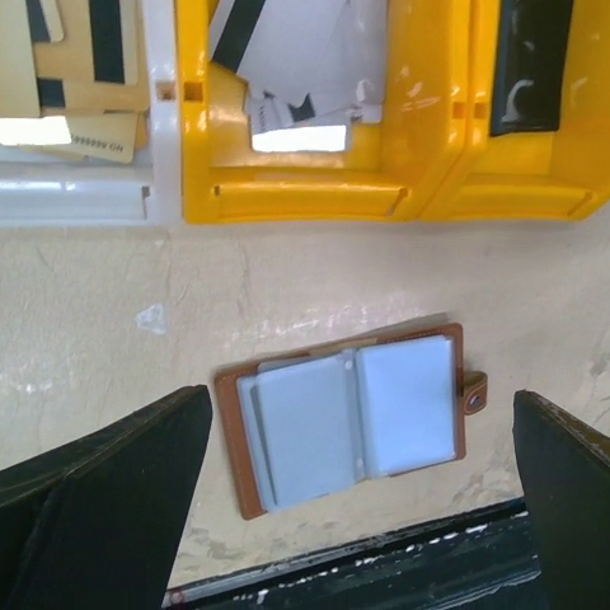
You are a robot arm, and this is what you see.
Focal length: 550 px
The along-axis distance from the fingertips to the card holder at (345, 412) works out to 10.0 centimeters.
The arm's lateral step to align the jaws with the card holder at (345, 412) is 1.9 centimeters left.
